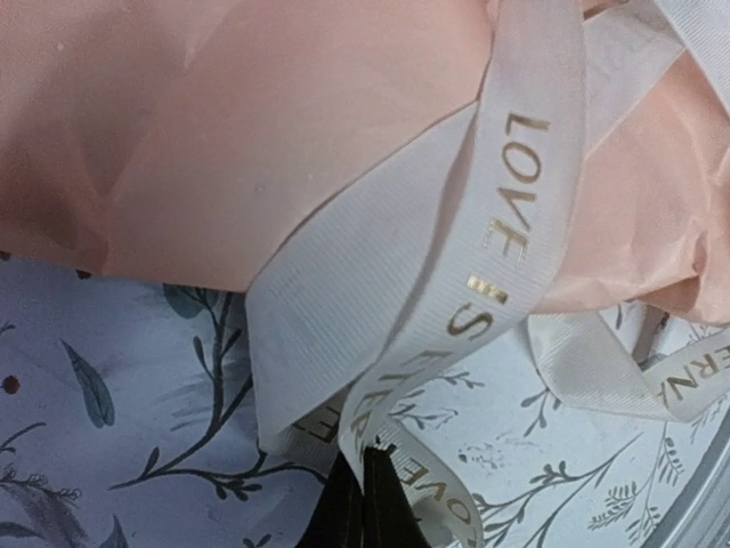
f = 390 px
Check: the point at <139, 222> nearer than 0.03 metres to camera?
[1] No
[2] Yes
1
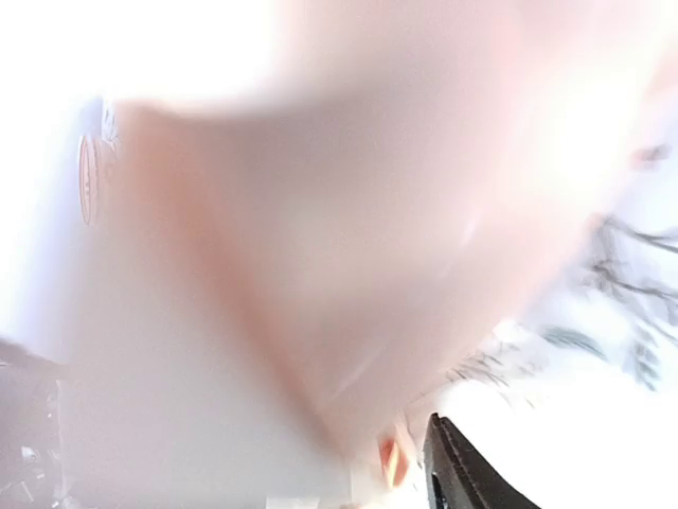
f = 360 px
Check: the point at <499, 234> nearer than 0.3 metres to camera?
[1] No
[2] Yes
2
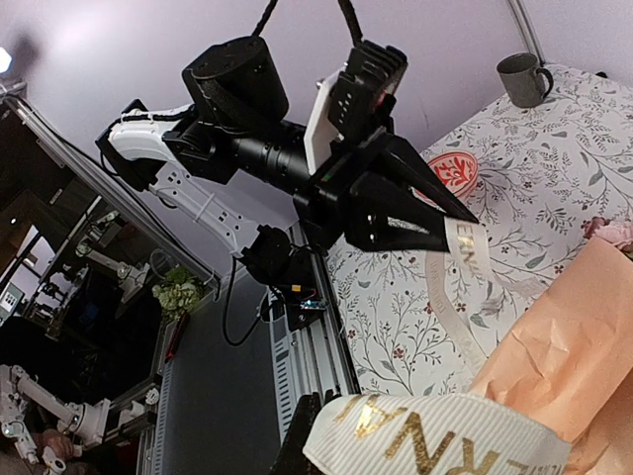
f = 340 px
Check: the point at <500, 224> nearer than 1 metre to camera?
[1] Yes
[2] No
1
